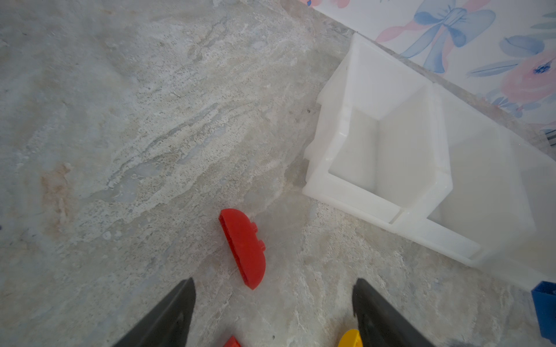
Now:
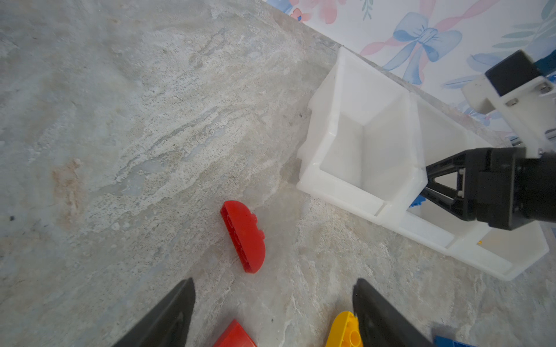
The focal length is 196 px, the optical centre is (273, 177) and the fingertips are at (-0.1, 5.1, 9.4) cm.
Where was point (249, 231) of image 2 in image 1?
[248, 242]
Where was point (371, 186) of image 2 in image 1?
[386, 190]
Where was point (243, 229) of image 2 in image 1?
[241, 241]
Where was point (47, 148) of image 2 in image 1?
[36, 152]
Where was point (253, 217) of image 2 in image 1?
[253, 227]
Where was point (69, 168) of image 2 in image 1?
[59, 173]
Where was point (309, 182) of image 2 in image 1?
[316, 186]
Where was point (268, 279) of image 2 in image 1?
[269, 292]
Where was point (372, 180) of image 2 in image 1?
[387, 183]
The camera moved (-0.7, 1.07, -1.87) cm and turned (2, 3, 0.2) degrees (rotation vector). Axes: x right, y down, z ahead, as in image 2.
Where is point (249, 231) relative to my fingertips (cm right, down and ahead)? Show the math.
Same point in image 1: (248, 242)
Lens distortion: small
Without the rotation = (248, 242) rotated by (-2, -3, -0.2) degrees = (237, 250)
Parallax in y = 250 - 231 = 19 px
Pixels from centre = 250 - 177 = 73 px
Depth = (focal length * move down - pixels from centre * move ahead) / parallax = (196 * 1.07 - 73 * (-1.87)) / 19 = (209.72 - (-136.51)) / 19 = 346.23 / 19 = 18.2 cm
Right of the camera ~ -2.2 cm
Down from the camera ~ 4.7 cm
Offset = (right, down, depth) - fingertips = (-2.2, 4.7, 18.2) - (-0.1, 5.1, 9.4) = (-2.1, -0.4, 8.8) cm
Is that point where the fingertips would close? no
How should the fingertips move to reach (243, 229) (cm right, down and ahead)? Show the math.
Same point in image 1: (241, 241)
Lens distortion: small
Without the rotation = (241, 241) rotated by (-2, -3, -0.2) degrees = (230, 249)
Parallax in y = 249 - 229 = 20 px
Pixels from centre = 249 - 177 = 72 px
Depth = (focal length * move down - pixels from centre * move ahead) / parallax = (196 * 1.07 - 72 * (-1.87)) / 20 = (209.72 - (-134.64)) / 20 = 344.36 / 20 = 17.2 cm
Right of the camera ~ -2.7 cm
Down from the camera ~ 4.3 cm
Offset = (right, down, depth) - fingertips = (-2.7, 4.3, 17.2) - (-0.1, 5.1, 9.4) = (-2.6, -0.8, 7.8) cm
Is that point where the fingertips would close? no
